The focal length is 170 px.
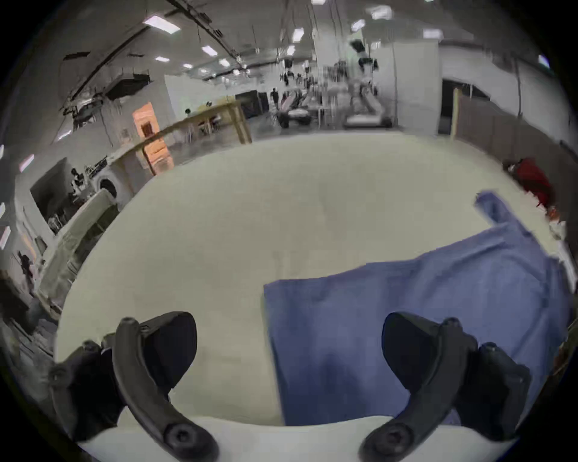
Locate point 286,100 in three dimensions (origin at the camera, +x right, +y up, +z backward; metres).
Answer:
(-0.064, 2.646, -2.792)

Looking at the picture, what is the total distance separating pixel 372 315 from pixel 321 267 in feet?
0.269

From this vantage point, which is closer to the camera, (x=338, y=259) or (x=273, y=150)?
(x=338, y=259)

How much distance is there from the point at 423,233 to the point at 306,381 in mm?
249

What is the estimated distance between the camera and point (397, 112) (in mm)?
2211

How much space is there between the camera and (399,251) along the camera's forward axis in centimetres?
19.8

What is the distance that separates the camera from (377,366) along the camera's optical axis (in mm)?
109

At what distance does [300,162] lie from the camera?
0.469 meters

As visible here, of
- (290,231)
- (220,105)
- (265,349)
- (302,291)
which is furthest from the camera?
(220,105)

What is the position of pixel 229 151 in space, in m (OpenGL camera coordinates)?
(-0.287, 0.385, -0.737)

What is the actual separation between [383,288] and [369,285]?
17mm

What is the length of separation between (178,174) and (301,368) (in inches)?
34.26

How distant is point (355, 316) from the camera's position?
0.491ft

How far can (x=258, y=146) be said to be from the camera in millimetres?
708

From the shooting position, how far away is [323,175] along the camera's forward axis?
1.256 feet

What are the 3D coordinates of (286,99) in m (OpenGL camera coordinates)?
(-0.065, 2.683, -2.812)

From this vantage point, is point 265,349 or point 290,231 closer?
point 265,349

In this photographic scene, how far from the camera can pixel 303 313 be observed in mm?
163

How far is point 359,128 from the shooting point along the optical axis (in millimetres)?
1878

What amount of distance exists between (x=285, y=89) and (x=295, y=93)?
22.4cm

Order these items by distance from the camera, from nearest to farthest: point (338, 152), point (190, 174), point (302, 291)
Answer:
point (302, 291) < point (338, 152) < point (190, 174)

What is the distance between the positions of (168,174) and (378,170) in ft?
3.141

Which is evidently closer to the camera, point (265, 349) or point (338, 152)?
point (265, 349)
